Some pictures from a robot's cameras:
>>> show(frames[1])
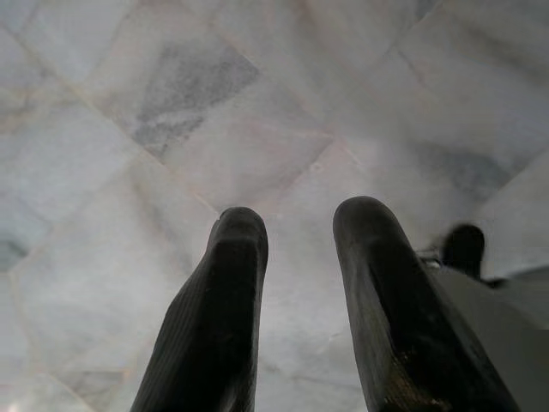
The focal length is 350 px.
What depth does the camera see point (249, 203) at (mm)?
640
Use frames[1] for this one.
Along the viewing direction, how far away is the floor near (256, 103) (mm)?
632
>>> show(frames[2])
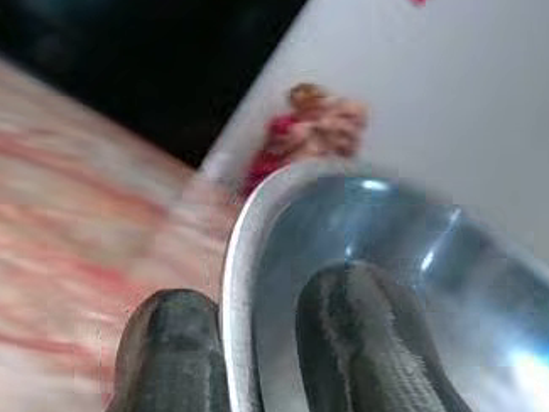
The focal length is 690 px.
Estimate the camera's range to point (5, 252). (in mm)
414
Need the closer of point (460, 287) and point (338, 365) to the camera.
point (338, 365)
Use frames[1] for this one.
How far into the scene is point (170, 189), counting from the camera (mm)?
648
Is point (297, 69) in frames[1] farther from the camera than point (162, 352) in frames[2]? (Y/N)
Y
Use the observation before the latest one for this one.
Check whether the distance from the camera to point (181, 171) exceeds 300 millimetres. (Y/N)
Y
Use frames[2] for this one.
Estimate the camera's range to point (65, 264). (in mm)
452
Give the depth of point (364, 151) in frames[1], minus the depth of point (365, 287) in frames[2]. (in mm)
536
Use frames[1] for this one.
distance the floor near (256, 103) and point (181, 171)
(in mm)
184
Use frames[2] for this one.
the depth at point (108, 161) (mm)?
812
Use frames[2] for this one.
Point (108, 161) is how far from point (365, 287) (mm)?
753
